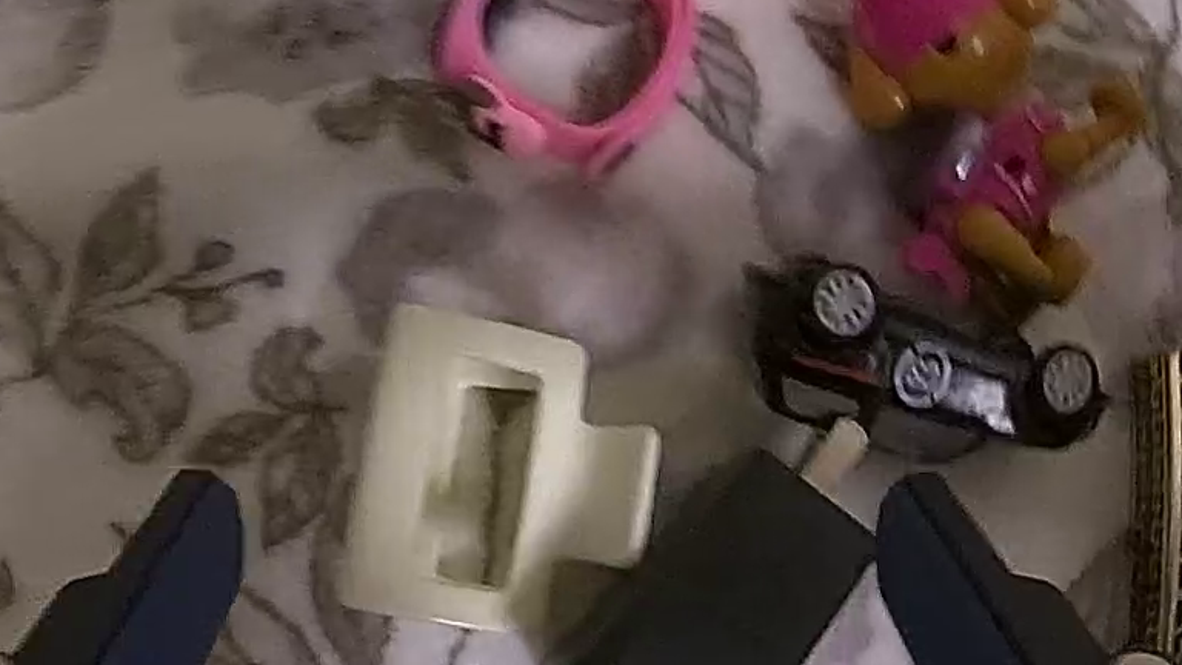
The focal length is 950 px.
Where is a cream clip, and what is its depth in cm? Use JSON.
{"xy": [480, 467], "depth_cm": 16.1}
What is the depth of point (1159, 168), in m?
0.19
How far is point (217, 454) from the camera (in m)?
0.17
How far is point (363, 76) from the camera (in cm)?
19.9
